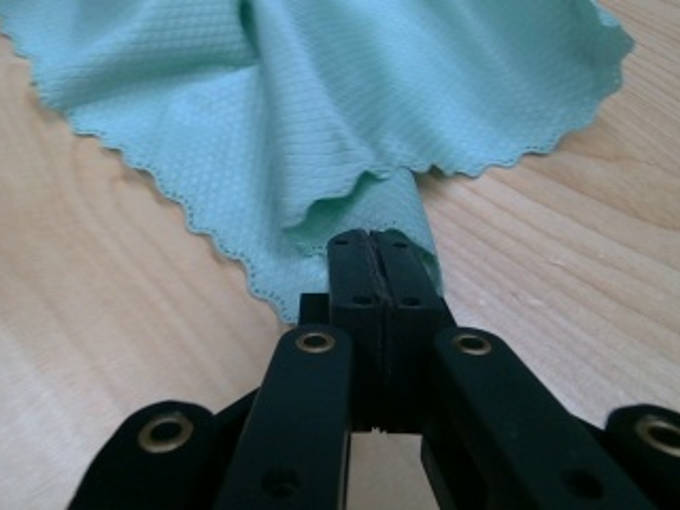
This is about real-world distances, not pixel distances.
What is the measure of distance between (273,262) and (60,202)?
7.1cm

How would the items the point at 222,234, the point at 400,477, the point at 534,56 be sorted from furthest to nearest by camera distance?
the point at 534,56 → the point at 222,234 → the point at 400,477

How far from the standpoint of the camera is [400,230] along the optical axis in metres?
0.11

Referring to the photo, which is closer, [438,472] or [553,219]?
[438,472]

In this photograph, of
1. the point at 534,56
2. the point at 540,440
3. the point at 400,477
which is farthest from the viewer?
the point at 534,56

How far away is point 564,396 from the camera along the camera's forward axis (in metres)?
0.12

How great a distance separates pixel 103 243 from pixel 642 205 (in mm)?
162

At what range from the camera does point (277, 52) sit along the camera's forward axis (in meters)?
0.14

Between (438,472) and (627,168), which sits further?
(627,168)

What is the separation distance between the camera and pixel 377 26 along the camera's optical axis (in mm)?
168

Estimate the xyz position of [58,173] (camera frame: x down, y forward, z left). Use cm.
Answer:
(-2.5, 13.8, 8.6)

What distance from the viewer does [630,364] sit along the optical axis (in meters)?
0.12

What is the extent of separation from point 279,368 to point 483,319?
0.08 metres

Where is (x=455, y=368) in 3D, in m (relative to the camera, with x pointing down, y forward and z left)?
(0.016, 0.066, -0.017)

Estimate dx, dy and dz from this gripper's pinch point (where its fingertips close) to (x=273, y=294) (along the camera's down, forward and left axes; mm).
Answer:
(1, 2, 23)

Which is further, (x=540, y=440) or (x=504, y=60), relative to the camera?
(x=504, y=60)

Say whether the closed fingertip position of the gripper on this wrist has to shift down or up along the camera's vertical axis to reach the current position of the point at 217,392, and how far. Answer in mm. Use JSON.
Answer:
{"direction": "down", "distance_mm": 25}

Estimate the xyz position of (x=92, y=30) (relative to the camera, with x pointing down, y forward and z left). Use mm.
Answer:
(-78, 156, 86)

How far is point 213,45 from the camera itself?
0.485 feet

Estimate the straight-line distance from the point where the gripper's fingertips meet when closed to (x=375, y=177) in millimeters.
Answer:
28

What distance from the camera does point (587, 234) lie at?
5.46 inches

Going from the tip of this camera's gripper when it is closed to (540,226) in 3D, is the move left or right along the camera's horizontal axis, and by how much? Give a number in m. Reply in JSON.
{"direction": "right", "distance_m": 0.054}

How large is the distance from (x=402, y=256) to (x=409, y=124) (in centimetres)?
7.3

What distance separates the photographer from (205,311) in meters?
0.12

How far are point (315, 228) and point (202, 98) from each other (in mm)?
68

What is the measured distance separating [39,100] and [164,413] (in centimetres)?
14.0

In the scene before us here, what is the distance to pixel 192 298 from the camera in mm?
123
